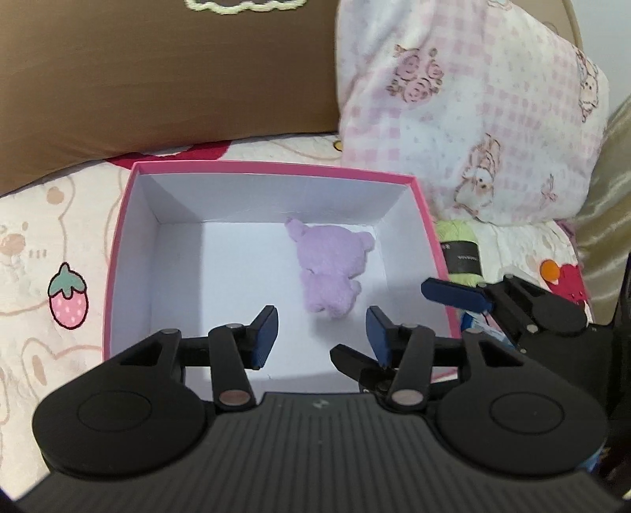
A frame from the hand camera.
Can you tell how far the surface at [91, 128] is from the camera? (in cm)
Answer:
I'd say 28.5cm.
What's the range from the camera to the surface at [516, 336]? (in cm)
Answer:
I'd estimate 14.1cm.
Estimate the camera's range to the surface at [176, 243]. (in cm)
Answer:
Approximately 30.0cm.
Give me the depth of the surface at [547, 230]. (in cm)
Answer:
Its depth is about 49.4cm.
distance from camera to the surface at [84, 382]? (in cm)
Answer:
Depth: 5.2cm.
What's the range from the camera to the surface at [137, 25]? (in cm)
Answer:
It's about 22.6cm away.
